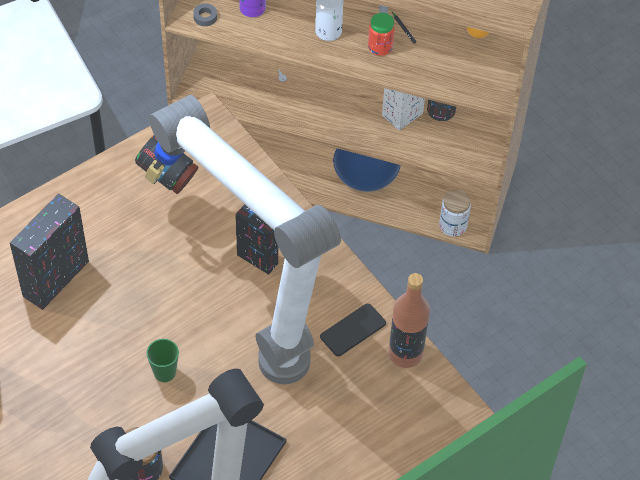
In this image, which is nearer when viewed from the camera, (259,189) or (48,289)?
(259,189)

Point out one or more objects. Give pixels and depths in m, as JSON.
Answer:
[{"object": "cup", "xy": [163, 359], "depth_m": 3.578}, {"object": "box", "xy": [50, 251], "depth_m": 3.541}]

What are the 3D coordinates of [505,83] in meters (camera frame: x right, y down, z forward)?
(0.453, -0.383, 4.071)

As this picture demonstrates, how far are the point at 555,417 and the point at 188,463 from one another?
77.9 centimetres

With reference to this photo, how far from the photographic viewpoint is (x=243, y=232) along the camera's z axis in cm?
364.8

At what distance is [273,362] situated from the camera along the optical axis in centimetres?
350.1

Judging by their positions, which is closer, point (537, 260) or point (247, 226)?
point (247, 226)

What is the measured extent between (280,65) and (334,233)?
1488 mm

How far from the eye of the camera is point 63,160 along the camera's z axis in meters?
4.652

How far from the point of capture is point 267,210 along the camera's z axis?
3.110 metres

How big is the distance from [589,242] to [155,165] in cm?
149.9

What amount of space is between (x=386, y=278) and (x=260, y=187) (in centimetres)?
136.8

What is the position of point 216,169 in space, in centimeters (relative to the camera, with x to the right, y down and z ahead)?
(-20.0, -13.6, 321.8)

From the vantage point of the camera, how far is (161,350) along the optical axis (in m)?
3.552

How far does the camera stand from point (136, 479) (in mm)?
3397

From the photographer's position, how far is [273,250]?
366.4cm

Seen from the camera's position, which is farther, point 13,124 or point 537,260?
point 537,260

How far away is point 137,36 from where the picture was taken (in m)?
4.904
